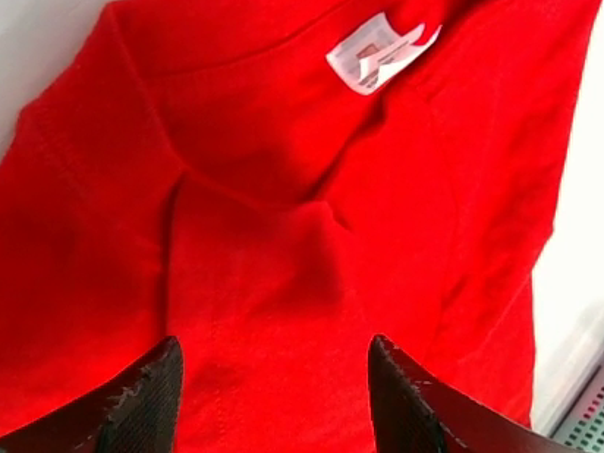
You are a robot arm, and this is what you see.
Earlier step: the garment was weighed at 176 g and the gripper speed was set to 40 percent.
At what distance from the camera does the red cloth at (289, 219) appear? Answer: approximately 15.2 centimetres
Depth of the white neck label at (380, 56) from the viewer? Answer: approximately 16.6 centimetres
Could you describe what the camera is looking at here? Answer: A rumpled red garment with a small white label lies spread over a pale surface, with several folds running through it. Two dark gripper fingers reach in from the bottom edge. Part of a pale object with a pattern of greenish openings shows in the lower right corner.
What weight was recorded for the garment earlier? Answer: The garment was recorded at 176 g.
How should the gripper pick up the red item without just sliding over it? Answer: Pinch one of its raised folds between the two fingers and lift it gently.
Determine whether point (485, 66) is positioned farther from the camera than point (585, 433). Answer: nope
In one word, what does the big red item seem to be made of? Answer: Fabric
